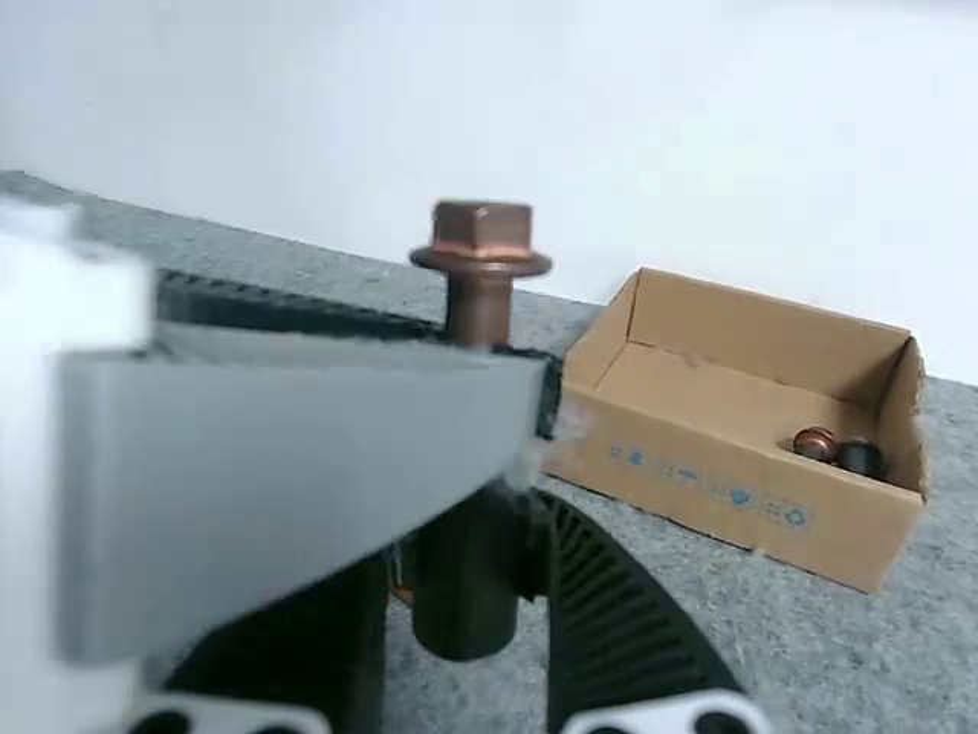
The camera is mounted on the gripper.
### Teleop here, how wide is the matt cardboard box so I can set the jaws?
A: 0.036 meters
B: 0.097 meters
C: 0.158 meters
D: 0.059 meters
C

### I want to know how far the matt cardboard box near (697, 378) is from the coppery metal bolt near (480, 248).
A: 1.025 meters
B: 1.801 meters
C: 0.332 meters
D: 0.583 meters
C

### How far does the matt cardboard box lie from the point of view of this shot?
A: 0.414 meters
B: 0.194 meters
A

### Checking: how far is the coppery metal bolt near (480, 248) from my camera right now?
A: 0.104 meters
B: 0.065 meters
A

